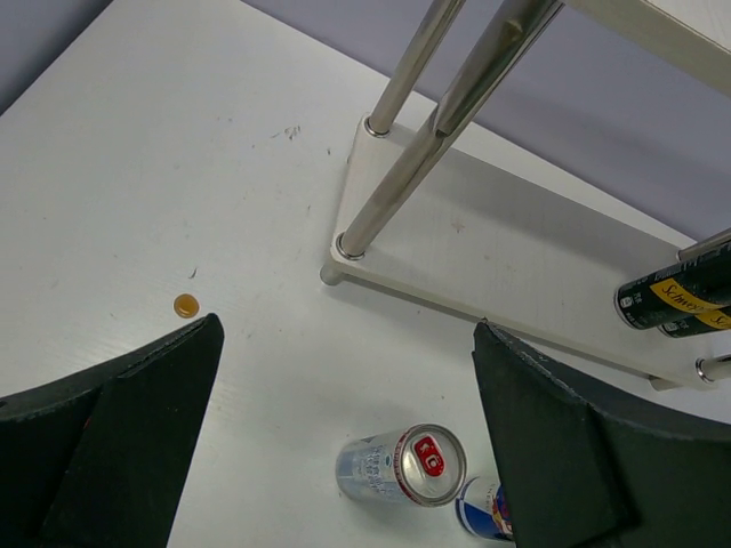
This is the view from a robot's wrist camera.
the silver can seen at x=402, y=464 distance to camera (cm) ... 29.2
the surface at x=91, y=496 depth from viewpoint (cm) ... 8.1
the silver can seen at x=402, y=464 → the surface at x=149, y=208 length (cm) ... 33.2
